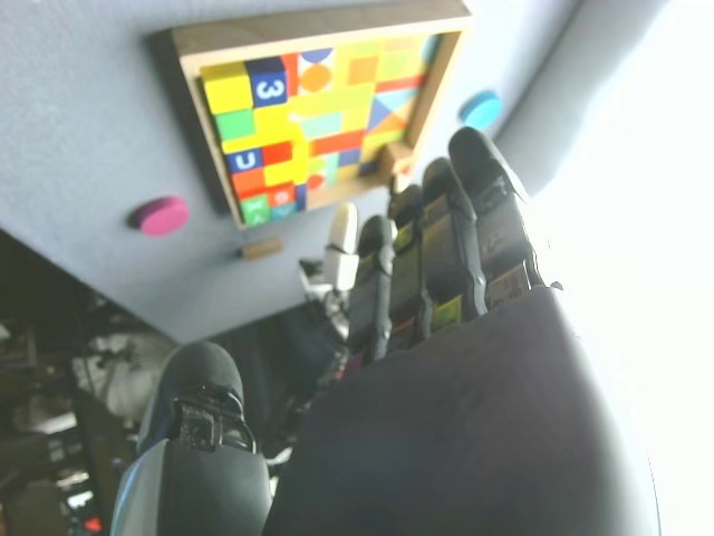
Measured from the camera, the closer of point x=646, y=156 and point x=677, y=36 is point x=677, y=36.
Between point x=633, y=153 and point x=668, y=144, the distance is 0.050 meters.
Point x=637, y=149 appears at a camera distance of 0.461 meters.
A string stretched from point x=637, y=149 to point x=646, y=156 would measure 0.016 meters.
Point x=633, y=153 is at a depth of 0.469 meters.
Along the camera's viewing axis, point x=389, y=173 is 0.409 meters out.
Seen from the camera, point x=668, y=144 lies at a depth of 0.420 meters.
